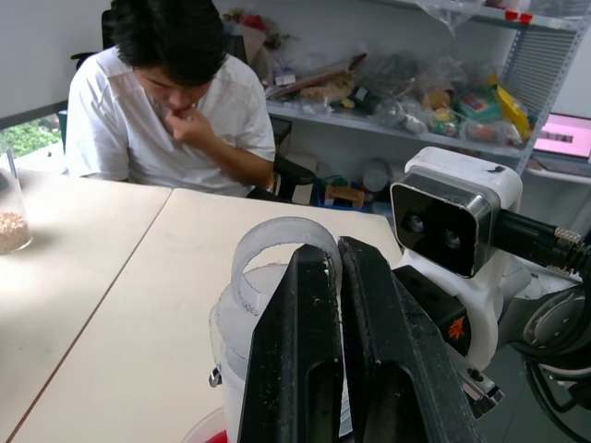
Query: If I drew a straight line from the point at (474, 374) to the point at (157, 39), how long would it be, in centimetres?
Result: 73.2 centimetres
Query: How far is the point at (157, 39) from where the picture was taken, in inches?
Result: 26.0 inches
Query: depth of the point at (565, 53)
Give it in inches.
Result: 50.7 inches
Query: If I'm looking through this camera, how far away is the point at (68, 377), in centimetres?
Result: 31.1 centimetres
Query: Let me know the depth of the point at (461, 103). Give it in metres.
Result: 1.482 metres
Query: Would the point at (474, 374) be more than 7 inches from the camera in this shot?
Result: No
